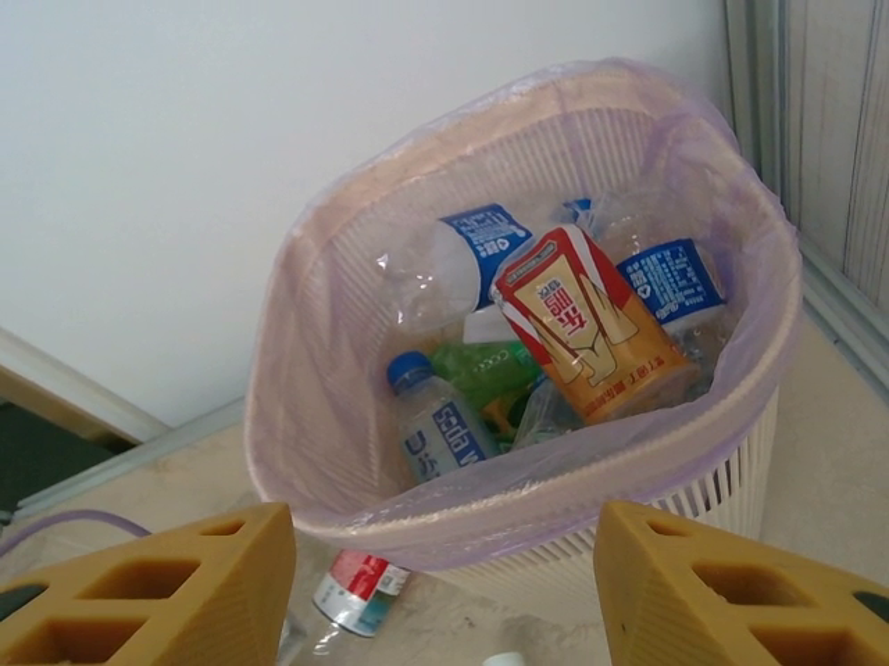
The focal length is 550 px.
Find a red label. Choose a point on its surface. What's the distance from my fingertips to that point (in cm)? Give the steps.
Where the fingertips would meet: at (445, 526), depth ~ 9.4 cm
Red label: at (359, 572), depth ~ 45.8 cm
Forward = object depth - fingertip depth = 45.8 - 9.4 = 36.4 cm
Right of the fingertips ~ -7.0 cm
Down from the fingertips ~ 17.0 cm
Distance = sqrt(forward**2 + right**2 + down**2) = sqrt(36.4**2 + (-7.0)**2 + 17.0**2) = 40.8 cm
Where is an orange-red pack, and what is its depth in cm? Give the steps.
Position in the image: (572, 308)
Edge pixels: (545, 369), (636, 296)
Apparent size = sqrt((636 - 545)**2 + (369 - 296)**2) = 117 px
True size ~ 5.7 cm
Depth = focal length * true size / apparent size = 550 * 5.7 / 117 = 26.8 cm
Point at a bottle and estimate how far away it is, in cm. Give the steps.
Position in the image: (446, 437)
Edge pixels: (400, 424), (465, 398)
Apparent size = sqrt((465 - 400)**2 + (424 - 398)**2) = 70 px
True size ~ 4.5 cm
Depth = focal length * true size / apparent size = 550 * 4.5 / 70 = 35.4 cm
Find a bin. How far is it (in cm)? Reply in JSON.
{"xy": [575, 131], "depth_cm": 33.9}
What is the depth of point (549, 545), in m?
0.233
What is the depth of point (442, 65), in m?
0.546
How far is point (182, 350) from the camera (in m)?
0.785
